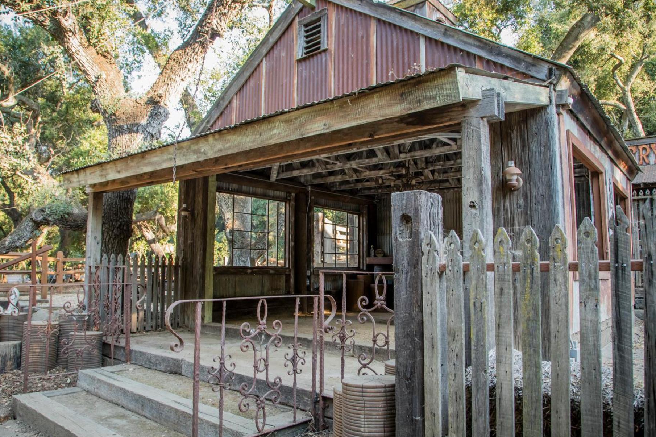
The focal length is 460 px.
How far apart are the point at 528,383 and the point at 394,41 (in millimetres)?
5950

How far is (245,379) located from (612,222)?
3.62 m

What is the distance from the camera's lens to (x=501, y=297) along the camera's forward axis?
219cm

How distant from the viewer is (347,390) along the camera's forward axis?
108 inches

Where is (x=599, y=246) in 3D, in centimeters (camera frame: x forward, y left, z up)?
(703, -406, -43)

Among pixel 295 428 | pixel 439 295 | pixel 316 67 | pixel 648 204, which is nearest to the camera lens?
pixel 648 204

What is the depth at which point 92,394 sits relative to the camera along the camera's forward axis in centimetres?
533

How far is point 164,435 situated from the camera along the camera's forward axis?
3.98 meters

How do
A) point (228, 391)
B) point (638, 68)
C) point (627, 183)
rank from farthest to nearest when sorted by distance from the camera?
point (638, 68) → point (627, 183) → point (228, 391)

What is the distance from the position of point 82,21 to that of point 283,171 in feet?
18.1

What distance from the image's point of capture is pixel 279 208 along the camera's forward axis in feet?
33.8

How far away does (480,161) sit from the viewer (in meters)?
3.86

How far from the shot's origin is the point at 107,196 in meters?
9.27

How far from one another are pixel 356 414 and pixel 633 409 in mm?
1383

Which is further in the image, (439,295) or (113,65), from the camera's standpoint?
(113,65)

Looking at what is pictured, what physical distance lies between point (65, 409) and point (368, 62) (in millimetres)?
6059

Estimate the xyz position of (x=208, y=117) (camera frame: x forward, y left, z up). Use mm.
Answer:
(9556, 2479, 2080)

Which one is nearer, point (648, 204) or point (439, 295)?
point (648, 204)

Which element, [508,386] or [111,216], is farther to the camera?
[111,216]

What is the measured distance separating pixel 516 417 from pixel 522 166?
9.99 ft

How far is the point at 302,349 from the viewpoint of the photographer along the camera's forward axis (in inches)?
241

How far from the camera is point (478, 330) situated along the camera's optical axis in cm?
226

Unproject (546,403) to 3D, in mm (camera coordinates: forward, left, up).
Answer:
(2253, -1053, -892)
